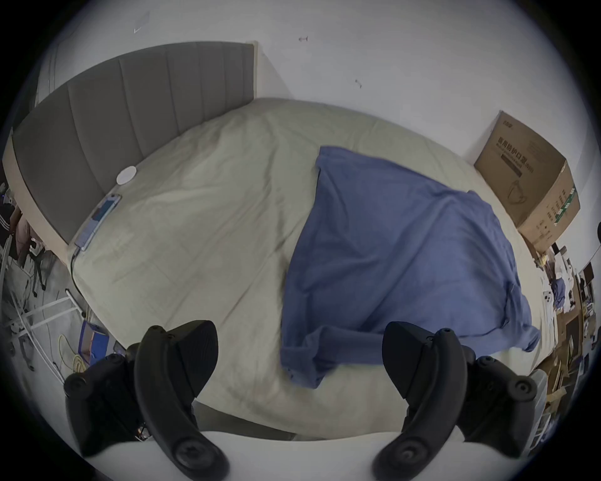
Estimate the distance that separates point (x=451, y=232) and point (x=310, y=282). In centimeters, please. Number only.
30.9
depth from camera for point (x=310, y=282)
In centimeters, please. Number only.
19.3
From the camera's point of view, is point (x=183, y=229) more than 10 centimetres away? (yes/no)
Yes
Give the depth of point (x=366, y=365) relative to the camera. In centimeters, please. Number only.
14.5
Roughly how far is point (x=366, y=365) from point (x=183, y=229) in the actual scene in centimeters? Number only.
29.0
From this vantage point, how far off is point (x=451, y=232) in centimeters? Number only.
27.5
